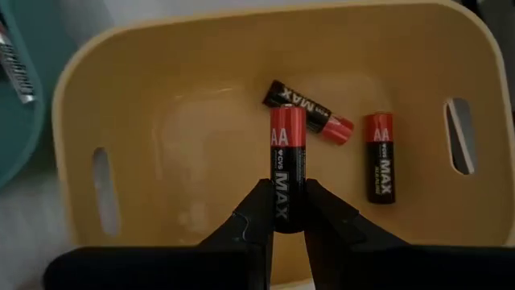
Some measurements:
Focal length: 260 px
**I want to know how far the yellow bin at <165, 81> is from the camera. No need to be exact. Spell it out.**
Five inches.

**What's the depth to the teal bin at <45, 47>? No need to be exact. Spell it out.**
Four inches.

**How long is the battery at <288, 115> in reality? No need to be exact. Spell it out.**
Two inches.

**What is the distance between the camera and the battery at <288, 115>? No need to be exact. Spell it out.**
Four inches.

